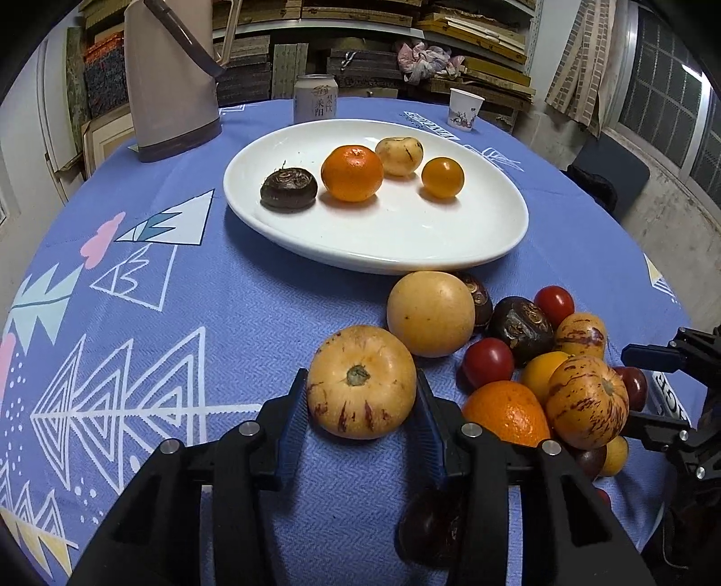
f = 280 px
i need the depth for point (589, 357)
A: 0.32 meters
B: 0.08 meters
C: 0.16 meters
D: 0.65 meters

B

i need the depth for point (335, 72)
A: 1.99 meters
B: 0.97 meters

B

i need the depth for point (147, 179)
A: 0.25 meters
B: 0.85 meters
C: 0.47 meters

A

i need the depth for point (401, 324)
A: 0.06 meters
B: 0.09 meters
C: 0.17 meters
D: 0.12 meters

D

i need the depth for point (204, 259)
A: 0.61 meters
B: 0.17 meters
C: 1.14 meters
D: 0.32 meters

B

i need the depth for point (368, 104)
A: 0.50 meters
B: 1.87 meters
C: 0.96 meters

A

What distance is point (351, 297) from the camera at?
A: 0.16 meters
B: 0.23 meters

A

